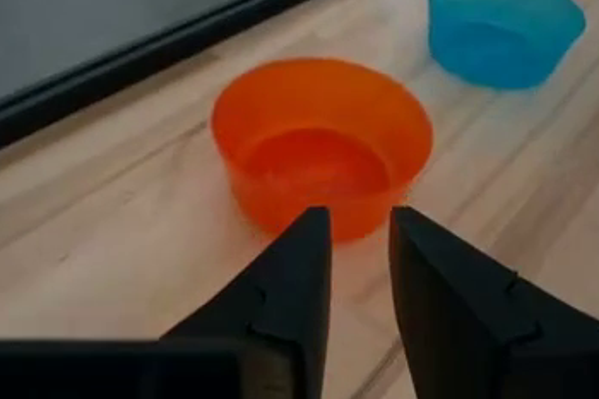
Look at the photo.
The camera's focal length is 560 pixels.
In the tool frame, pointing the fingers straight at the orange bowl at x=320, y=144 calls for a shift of 6 mm to the left and 66 mm down.
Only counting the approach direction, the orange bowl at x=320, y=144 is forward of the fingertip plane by 230 mm.
